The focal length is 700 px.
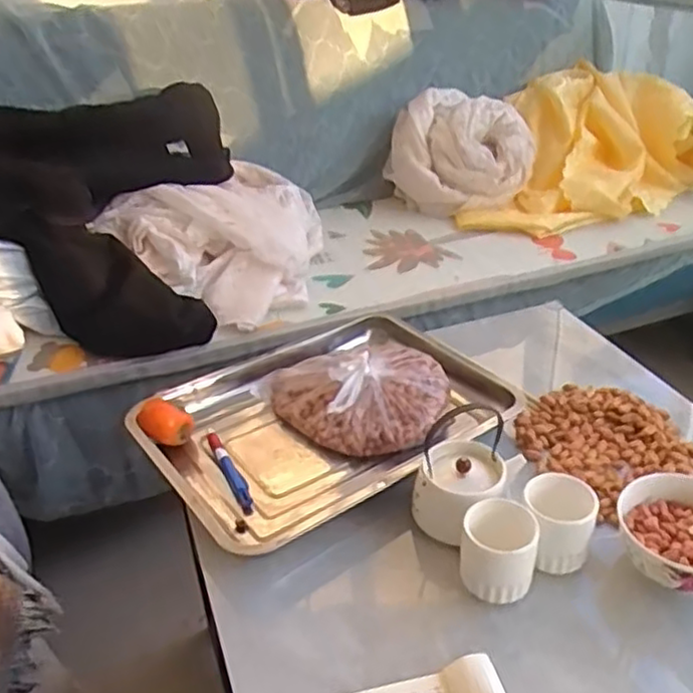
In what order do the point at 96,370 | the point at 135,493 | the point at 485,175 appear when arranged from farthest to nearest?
1. the point at 485,175
2. the point at 135,493
3. the point at 96,370

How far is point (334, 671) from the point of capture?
0.562 metres

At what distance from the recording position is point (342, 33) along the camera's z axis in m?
1.487

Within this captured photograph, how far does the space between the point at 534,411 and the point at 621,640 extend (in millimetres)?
285

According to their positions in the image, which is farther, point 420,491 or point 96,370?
point 96,370

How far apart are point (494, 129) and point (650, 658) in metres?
1.204

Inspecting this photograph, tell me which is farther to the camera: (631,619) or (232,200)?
(232,200)

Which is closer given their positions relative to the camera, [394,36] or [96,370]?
[96,370]

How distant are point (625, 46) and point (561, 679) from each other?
2149mm

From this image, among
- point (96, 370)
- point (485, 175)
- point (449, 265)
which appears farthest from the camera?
point (485, 175)

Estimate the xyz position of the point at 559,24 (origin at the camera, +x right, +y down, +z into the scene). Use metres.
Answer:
(0.588, -0.887, 1.934)

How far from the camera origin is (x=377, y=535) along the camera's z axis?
709 millimetres

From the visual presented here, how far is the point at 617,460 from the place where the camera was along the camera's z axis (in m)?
0.754

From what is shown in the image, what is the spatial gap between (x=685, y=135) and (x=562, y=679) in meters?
1.351

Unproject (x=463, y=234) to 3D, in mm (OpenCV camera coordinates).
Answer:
(237, -227, 1422)

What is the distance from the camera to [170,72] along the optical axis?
4.826ft

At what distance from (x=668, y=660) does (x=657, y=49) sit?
2.177 m

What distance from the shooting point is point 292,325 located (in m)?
1.139

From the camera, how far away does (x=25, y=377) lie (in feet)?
3.418

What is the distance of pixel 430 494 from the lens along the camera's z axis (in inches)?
26.29

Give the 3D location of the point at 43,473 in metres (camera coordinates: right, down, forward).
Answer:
(-0.474, 0.199, 1.100)

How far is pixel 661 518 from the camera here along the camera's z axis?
63.1 centimetres

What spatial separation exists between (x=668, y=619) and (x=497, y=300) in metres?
0.749
